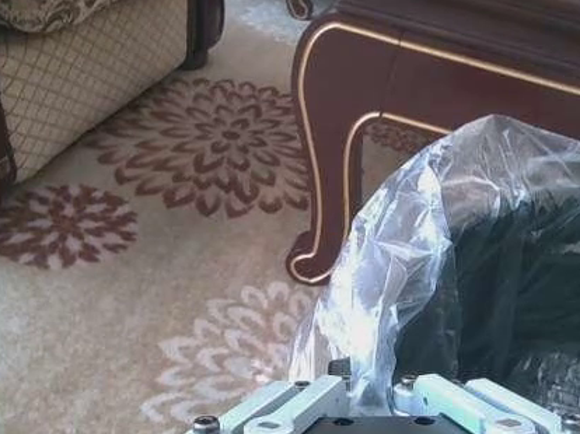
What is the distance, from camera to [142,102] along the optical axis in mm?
1282

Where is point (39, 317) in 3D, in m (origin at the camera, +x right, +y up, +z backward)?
(-0.333, -0.135, -0.762)

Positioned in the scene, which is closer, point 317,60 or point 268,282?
point 317,60

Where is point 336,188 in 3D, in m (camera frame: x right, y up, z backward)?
(0.066, 0.040, -0.772)

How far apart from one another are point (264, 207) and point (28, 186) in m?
0.40

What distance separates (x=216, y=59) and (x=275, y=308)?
3.036 ft

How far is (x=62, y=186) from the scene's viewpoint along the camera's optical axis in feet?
3.27

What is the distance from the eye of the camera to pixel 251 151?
118.4 centimetres

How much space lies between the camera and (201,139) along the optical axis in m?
1.20

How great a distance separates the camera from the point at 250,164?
44.99 inches

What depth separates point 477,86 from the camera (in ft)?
2.07

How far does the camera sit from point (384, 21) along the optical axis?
622 millimetres

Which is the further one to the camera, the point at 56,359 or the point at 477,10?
the point at 56,359

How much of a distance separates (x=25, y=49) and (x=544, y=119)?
717 millimetres

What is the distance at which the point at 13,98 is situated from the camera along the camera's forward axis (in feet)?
2.76

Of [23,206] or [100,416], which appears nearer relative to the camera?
[100,416]

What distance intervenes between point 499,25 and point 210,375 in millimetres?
544

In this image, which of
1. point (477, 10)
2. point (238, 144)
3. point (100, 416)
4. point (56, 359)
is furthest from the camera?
point (238, 144)

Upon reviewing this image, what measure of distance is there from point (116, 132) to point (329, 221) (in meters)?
0.57

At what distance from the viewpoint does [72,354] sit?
72.0 cm

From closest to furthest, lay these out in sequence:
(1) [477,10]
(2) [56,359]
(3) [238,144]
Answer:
1. (1) [477,10]
2. (2) [56,359]
3. (3) [238,144]

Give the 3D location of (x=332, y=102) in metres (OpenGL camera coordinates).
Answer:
(0.055, 0.143, -0.700)

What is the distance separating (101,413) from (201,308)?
0.20 m
